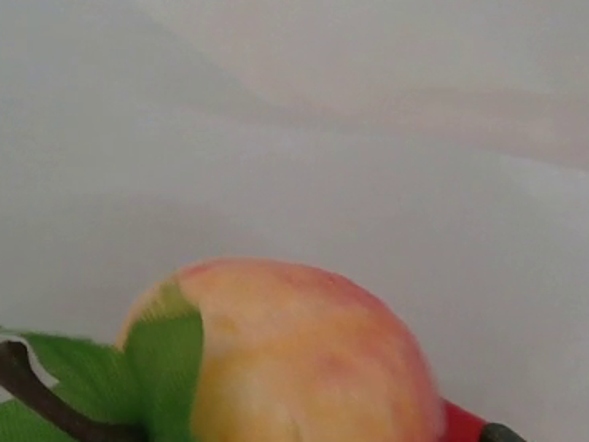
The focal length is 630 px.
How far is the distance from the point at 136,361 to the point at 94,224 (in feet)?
0.296

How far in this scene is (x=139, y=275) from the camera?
16.1 centimetres

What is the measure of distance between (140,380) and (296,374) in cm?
2.1

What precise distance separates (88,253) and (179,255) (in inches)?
0.94

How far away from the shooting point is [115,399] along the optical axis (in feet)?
0.260

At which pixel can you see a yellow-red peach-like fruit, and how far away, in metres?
(298, 418), 0.072 metres

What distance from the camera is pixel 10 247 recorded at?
0.152 meters

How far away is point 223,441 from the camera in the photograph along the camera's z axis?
7.2cm

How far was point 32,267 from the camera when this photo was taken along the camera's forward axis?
0.151 m

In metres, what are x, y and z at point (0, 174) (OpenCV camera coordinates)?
(-0.077, -0.012, 0.161)

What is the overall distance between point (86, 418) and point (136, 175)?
110mm

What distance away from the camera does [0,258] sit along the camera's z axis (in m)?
0.149

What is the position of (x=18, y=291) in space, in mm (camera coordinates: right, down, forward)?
(-66, 17, 147)

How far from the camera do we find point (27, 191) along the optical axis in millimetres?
162

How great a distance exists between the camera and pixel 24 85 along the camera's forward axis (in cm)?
17.9
